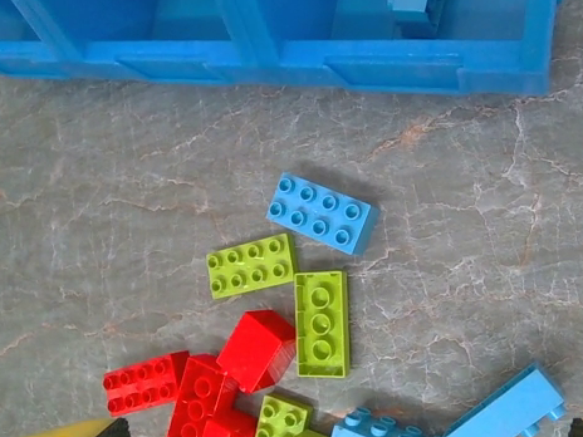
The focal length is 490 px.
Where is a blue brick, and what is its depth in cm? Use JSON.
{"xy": [308, 209], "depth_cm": 30.1}
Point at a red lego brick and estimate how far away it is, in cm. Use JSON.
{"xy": [258, 353], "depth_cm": 29.4}
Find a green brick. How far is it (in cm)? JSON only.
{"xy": [322, 303], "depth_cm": 30.7}
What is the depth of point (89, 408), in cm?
38.1
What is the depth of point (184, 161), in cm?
36.2
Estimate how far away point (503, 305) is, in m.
0.28
